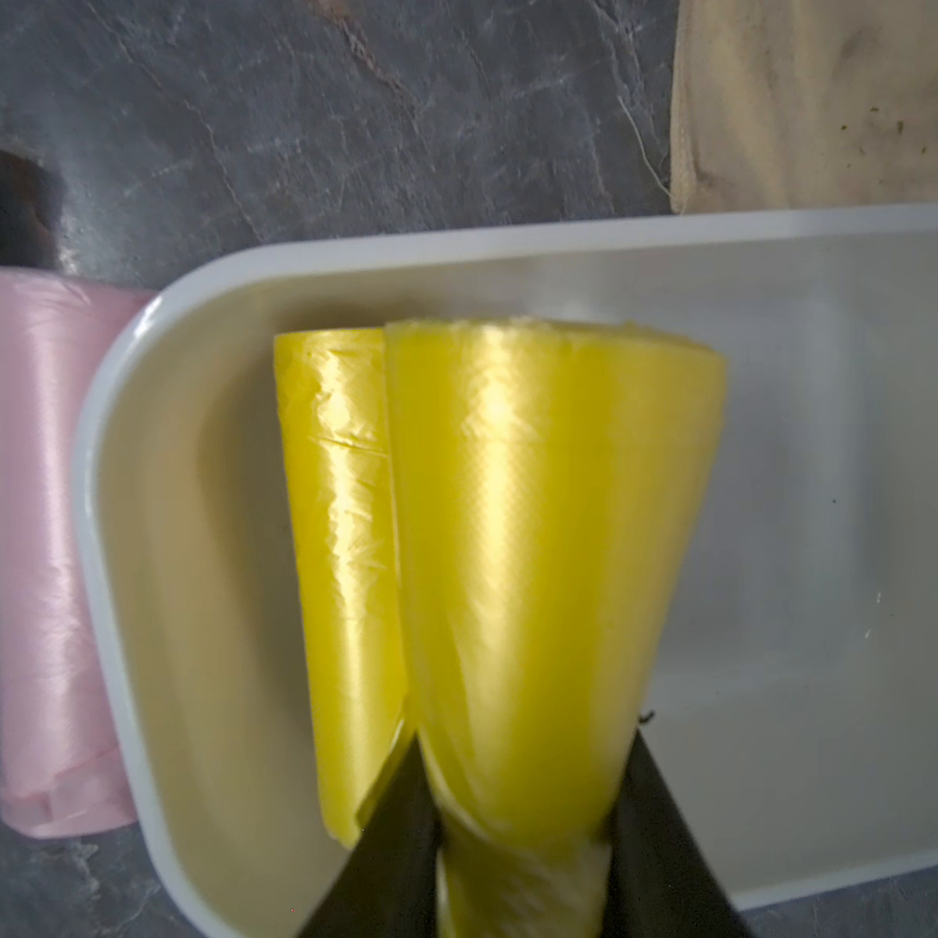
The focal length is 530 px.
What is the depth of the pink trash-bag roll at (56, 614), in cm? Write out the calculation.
Physical size ~ 12.7 cm
Endpoints: (50, 837), (67, 278)
Size in pixels = sqrt((67 - 50)**2 + (837 - 278)**2) = 559 px
Depth = focal length * physical size / size in pixels = 530 * 12.7 / 559 = 12.0 cm
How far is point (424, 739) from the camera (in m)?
0.073
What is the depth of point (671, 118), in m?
0.166
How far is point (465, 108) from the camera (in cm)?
15.9
